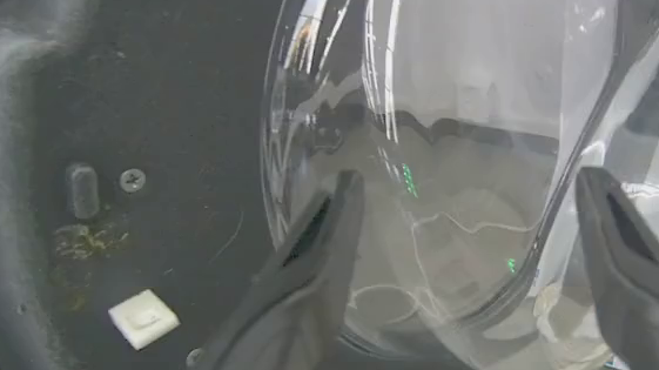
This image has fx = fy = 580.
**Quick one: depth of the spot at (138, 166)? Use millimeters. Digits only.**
207

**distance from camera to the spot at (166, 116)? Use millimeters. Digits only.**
208

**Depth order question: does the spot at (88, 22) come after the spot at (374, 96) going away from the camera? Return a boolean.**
false

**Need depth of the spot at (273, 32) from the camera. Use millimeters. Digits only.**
220

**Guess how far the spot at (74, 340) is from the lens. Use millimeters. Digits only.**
211

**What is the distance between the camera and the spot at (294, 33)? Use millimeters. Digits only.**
222

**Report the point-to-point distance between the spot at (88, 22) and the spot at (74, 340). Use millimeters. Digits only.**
101

